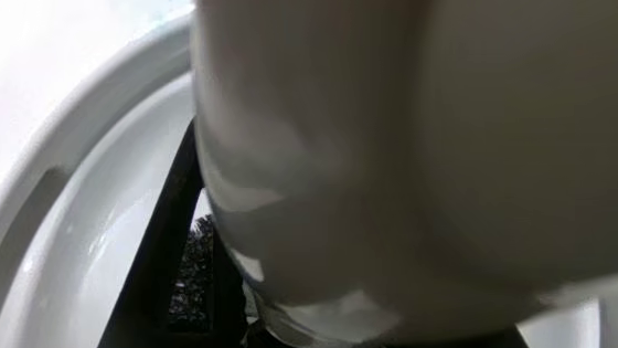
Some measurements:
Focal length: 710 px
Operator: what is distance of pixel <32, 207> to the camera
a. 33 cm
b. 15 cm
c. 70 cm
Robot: a. 33 cm
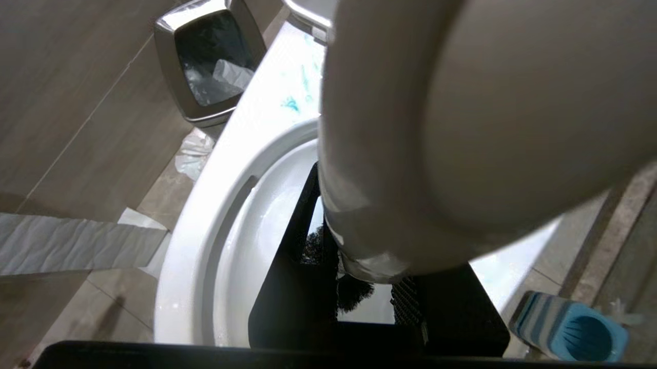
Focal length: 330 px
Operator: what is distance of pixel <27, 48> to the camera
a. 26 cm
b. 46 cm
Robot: b. 46 cm
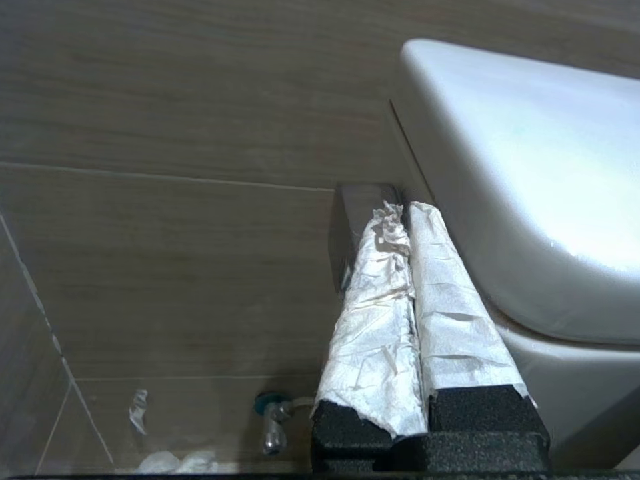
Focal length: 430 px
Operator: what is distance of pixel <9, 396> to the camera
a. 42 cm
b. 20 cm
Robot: a. 42 cm
